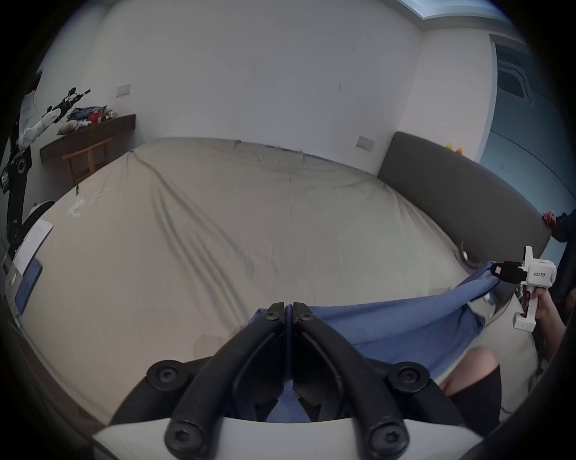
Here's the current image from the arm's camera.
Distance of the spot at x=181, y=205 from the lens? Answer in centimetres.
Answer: 40.0 cm
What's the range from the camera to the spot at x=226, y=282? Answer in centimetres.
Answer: 27.2 cm
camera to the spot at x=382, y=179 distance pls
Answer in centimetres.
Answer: 135.3 cm
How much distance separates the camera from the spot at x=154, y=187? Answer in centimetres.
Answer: 43.3 cm
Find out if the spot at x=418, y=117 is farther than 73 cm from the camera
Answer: yes
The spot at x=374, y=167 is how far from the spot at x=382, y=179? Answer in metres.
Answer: 0.160 m
